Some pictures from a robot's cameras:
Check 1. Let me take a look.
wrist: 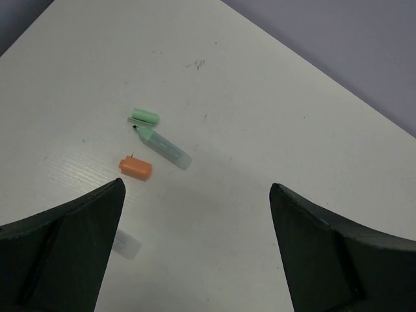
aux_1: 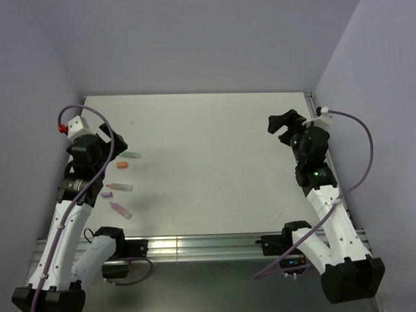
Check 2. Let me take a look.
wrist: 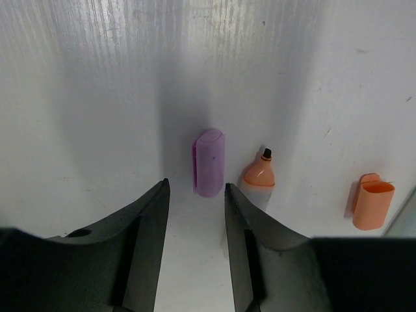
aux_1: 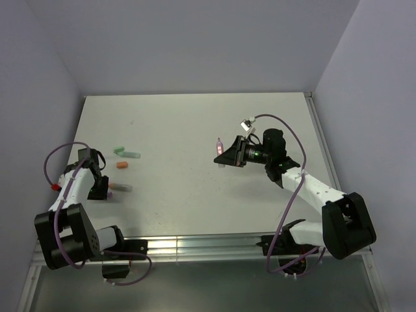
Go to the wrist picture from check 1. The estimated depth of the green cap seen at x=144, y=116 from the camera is 38.7 cm.
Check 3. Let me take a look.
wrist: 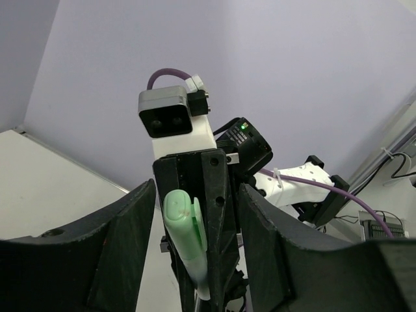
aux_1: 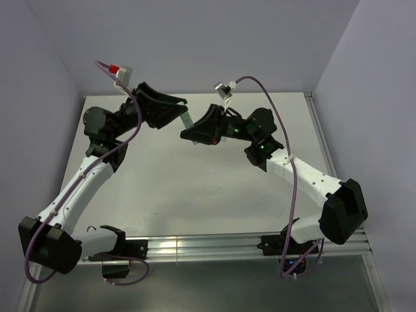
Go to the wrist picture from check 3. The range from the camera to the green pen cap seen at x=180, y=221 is 12.6 cm.
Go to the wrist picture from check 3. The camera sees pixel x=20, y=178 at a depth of 65.1 cm.
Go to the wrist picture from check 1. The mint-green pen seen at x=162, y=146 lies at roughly 39.9 cm from the camera.
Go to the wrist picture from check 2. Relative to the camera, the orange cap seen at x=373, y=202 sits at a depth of 19.0 cm.
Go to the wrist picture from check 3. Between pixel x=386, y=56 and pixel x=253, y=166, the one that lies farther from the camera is pixel x=386, y=56.
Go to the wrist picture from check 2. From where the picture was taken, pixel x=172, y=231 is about 20.7 cm away.
